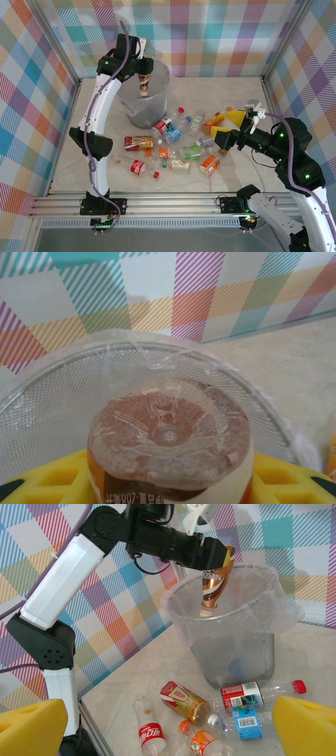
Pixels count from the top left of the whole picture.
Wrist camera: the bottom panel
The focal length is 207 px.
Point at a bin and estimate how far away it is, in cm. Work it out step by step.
Position in the image: (231, 646)
Edges: (192, 652), (283, 590)
Size in the image = √((283 - 192)² + (652 - 590)²) = 110 px
True size ≈ 25.4 cm
Distance from the camera = focal length · true size / size in the image = 207 · 25.4 / 110 = 47.8 cm
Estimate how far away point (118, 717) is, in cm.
66.1
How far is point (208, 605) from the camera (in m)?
0.46
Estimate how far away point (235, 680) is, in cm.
53.6
